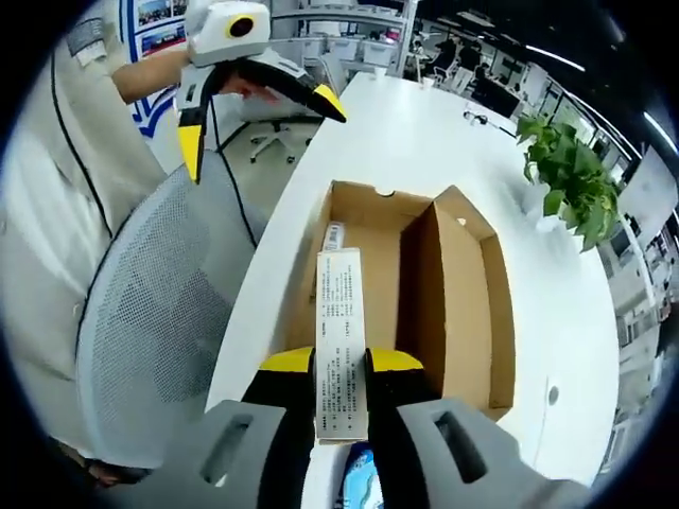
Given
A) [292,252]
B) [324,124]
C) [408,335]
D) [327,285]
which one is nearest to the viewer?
[327,285]

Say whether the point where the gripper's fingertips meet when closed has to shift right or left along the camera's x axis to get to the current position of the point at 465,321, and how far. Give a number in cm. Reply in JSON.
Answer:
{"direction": "right", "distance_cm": 13.8}

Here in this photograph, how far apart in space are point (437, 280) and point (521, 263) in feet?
0.99

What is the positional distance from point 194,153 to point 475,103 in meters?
1.68

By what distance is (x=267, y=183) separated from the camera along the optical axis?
60.03 inches

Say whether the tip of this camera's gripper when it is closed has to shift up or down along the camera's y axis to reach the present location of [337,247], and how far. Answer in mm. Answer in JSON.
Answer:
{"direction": "up", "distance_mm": 59}

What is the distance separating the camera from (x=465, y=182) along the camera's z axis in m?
0.49

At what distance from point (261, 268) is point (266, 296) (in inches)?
1.82

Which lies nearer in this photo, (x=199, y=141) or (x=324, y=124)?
(x=199, y=141)

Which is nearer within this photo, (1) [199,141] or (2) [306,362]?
(2) [306,362]

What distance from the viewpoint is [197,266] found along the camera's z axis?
26.6 cm

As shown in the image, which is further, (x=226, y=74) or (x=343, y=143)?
(x=343, y=143)

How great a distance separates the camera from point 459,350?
0.20 meters

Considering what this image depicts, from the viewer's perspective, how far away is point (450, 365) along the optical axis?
0.607ft

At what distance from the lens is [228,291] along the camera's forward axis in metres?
0.32

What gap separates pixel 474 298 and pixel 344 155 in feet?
1.36

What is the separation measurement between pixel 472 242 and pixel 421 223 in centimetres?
10.7

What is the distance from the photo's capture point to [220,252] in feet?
0.99

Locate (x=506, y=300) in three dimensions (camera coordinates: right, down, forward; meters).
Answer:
(0.260, 0.079, 0.274)

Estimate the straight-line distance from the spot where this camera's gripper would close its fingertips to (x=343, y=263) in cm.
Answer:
5.0

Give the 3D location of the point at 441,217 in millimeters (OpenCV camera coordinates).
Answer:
(142, -46, 291)

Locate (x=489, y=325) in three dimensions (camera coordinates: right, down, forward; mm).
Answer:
(232, 117, 279)

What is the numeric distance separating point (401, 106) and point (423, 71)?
467.3 cm

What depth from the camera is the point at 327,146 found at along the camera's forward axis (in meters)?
0.52

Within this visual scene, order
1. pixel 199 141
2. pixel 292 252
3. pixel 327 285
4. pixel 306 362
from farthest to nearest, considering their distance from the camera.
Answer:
pixel 292 252 → pixel 199 141 → pixel 327 285 → pixel 306 362

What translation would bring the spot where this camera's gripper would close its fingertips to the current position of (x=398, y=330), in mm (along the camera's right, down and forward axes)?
(67, 54, 157)

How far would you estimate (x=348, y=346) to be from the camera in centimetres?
11.4
